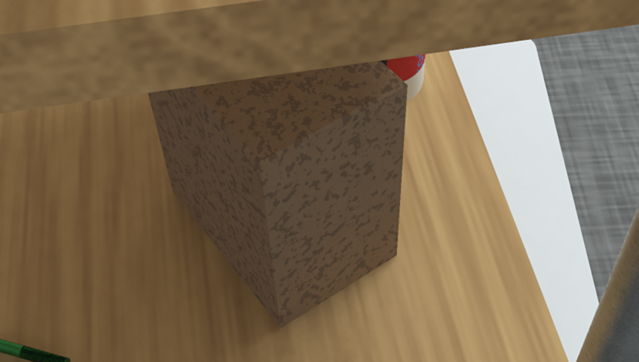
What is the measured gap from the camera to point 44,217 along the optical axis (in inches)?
15.03

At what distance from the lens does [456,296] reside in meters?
0.351

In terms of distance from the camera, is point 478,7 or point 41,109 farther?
point 41,109

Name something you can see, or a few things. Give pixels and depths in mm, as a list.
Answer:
- box [291, 176]: 282 mm

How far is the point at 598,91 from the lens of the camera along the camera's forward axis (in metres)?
0.445

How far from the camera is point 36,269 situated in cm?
36.5

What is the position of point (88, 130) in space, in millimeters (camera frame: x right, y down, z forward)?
(-107, -23, 413)

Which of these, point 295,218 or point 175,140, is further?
point 175,140

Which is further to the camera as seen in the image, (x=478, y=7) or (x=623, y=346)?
(x=623, y=346)

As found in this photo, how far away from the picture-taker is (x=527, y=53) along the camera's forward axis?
0.463 m

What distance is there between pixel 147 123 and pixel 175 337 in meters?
0.116

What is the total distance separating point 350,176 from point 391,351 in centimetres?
7.5

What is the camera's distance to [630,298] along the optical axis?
9.71 inches

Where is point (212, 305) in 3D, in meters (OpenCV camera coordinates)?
(-0.042, 0.049, 0.352)

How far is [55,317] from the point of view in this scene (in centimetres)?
35.0

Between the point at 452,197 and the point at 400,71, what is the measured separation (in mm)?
62

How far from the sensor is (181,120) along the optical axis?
12.59 inches

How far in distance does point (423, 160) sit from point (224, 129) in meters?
0.137
